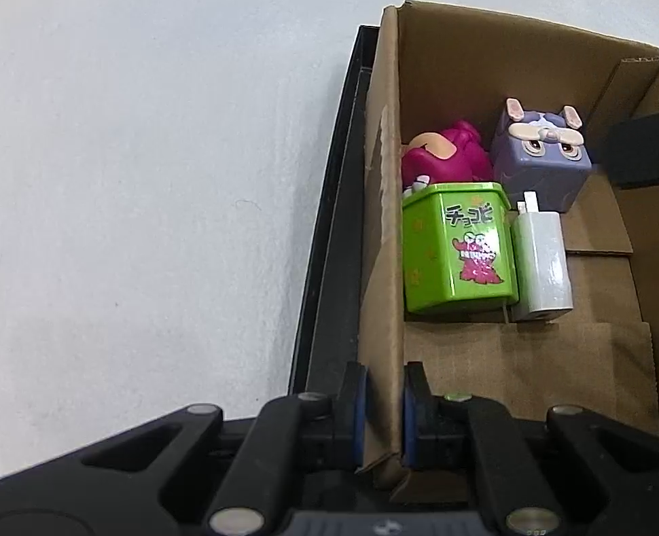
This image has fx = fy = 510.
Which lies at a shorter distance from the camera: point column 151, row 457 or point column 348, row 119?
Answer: point column 151, row 457
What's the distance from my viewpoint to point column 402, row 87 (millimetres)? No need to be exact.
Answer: 247
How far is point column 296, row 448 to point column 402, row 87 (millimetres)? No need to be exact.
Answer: 209
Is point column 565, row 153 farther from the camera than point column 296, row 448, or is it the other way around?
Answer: point column 565, row 153
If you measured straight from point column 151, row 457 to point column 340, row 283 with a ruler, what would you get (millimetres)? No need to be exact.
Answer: 171
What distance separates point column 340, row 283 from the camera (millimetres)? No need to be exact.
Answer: 248
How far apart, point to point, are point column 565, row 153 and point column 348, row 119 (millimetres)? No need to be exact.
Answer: 128
